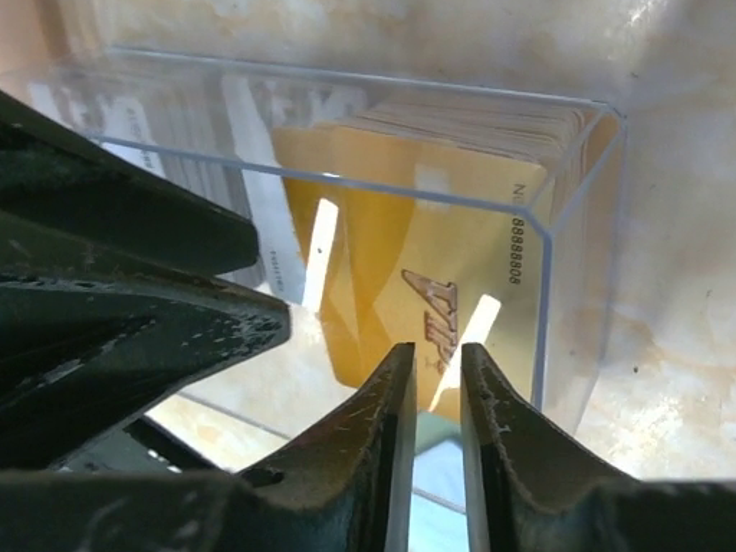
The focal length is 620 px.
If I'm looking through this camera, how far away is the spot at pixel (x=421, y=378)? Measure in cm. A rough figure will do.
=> 18 cm.
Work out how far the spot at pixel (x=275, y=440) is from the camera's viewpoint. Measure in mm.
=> 336 mm.
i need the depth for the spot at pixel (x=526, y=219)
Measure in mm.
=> 131 mm.
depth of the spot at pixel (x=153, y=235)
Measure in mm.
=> 164 mm.
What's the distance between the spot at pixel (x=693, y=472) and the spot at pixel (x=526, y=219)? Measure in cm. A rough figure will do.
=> 12 cm.
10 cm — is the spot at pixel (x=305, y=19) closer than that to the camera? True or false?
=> False.
